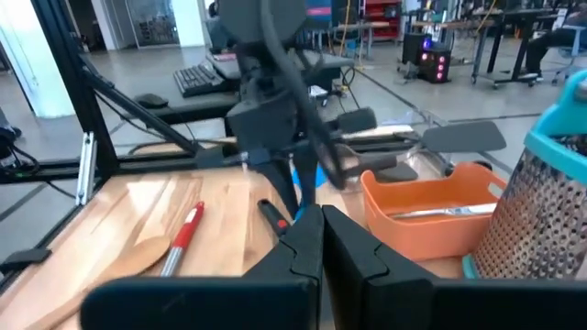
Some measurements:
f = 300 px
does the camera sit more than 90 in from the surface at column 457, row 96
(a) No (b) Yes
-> b
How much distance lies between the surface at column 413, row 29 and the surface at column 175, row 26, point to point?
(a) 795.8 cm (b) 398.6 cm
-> b
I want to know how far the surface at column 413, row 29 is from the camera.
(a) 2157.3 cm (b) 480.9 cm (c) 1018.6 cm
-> b
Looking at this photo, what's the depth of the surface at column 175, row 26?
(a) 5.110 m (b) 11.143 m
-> a
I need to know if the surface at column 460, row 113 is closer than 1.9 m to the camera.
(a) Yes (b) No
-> b
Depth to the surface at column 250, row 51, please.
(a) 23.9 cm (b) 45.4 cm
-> a
